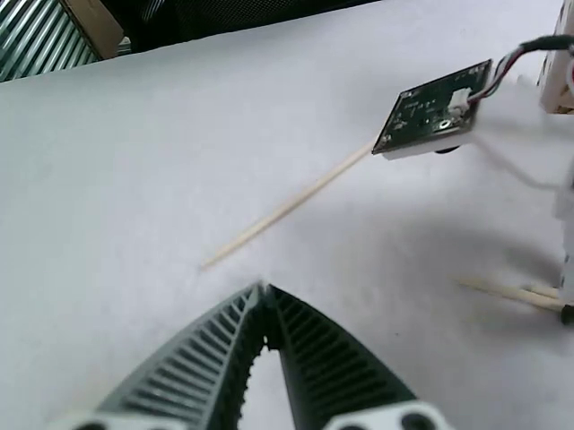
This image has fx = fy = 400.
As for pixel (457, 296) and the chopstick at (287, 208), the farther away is the chopstick at (287, 208).
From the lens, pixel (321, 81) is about 34.6 cm away.
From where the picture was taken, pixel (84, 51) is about 96.7 cm away.
